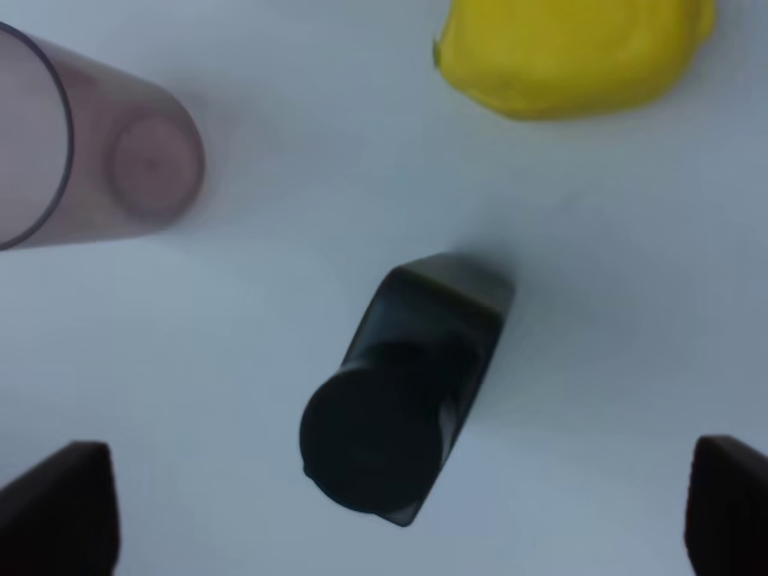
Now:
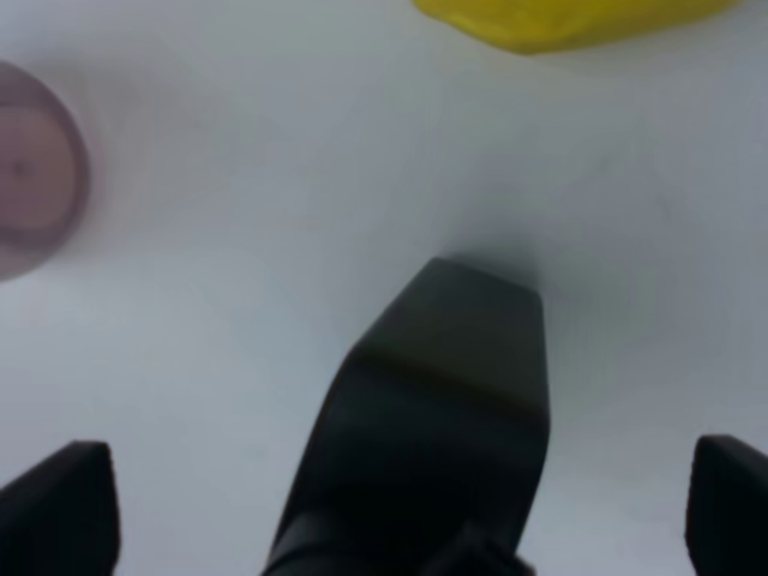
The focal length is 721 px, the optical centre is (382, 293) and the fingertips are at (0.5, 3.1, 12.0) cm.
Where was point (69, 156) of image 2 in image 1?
[189, 156]
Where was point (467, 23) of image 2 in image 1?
[478, 92]
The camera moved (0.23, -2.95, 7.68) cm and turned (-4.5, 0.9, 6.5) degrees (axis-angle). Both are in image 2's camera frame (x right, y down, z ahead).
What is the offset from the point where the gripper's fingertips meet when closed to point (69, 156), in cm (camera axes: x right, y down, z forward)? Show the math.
Same point in image 1: (189, 156)
Lens distortion: small
Without the rotation = (189, 156) rotated by (4.5, -0.9, -6.5) degrees = (156, 120)
Parallax in x = 156 − 69 = 87 px
Pixels from centre = 156 − 382 = -226 px
Depth = (focal length × move right − pixels from centre × move ahead) / parallax = (721 × 0.23 − (-226) × 7.68) / 87 = (165.83 − (-1735.68)) / 87 = 1901.51 / 87 = 21.9 cm
Right of the camera ≈ -9.4 cm
Down from the camera ≈ -4.1 cm
Offset = (right, down, depth) − fingertips = (-9.4, -4.1, 21.9) − (0.5, 3.1, 12.0) = (-9.9, -7.2, 9.9) cm
Between the fingers? no
